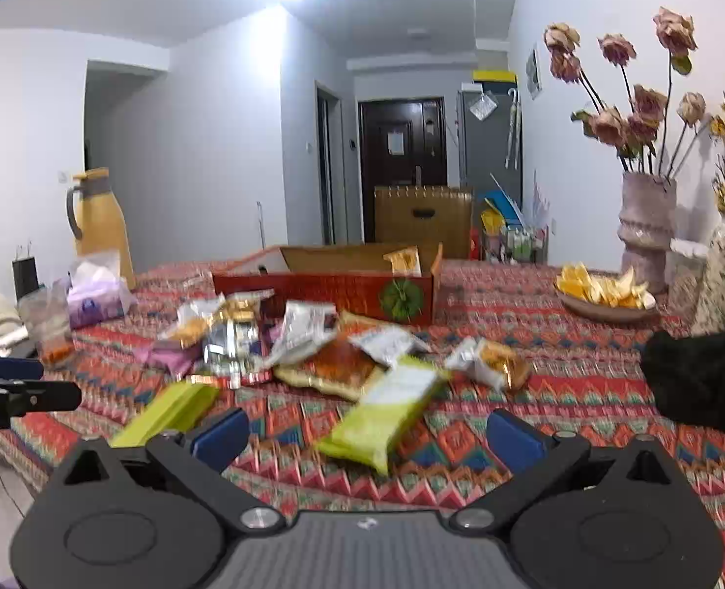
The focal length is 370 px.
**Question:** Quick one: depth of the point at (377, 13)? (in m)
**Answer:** 2.865 metres

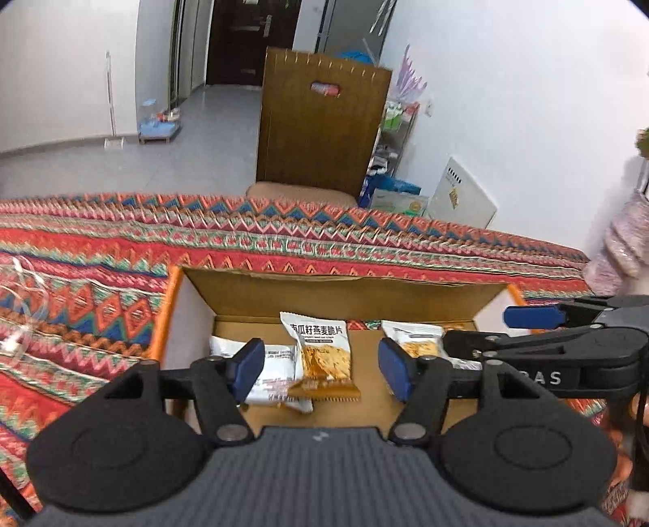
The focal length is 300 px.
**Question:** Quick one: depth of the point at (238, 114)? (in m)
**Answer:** 2.800 metres

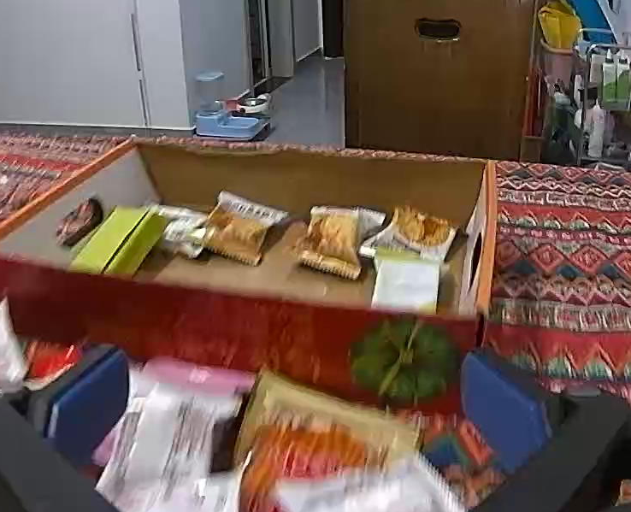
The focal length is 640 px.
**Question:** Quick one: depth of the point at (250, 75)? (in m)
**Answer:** 3.705 metres

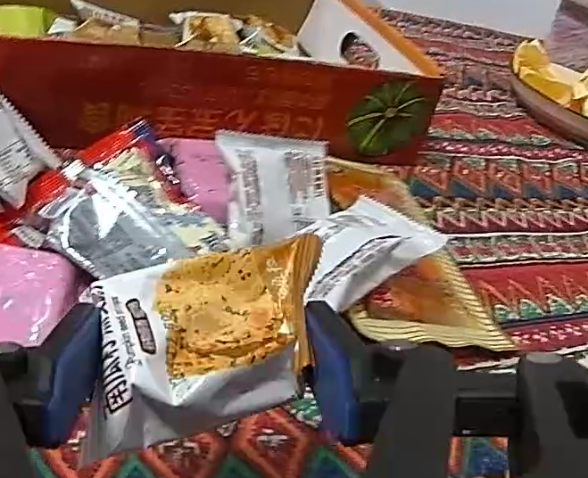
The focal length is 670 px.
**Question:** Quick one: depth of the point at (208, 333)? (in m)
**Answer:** 0.140 metres

